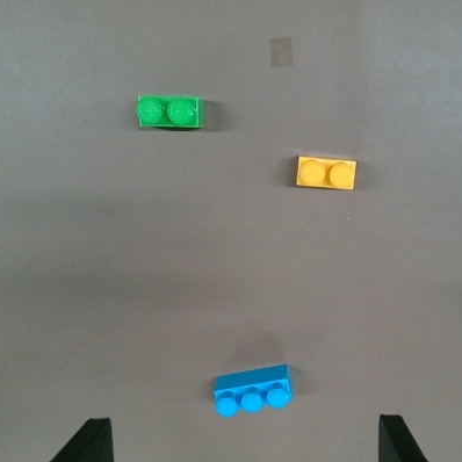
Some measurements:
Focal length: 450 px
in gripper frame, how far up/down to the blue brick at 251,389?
13.8 centimeters down
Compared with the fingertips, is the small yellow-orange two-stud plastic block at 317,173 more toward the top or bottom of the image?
top
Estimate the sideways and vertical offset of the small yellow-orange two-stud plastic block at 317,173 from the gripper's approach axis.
5.3 centimeters to the right / 12.0 centimeters up
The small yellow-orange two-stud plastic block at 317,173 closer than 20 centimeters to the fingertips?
no
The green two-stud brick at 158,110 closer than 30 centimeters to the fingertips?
no
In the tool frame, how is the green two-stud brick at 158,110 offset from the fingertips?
11.2 centimeters to the left / 18.4 centimeters up / 31.6 centimeters forward
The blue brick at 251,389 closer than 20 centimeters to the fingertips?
no
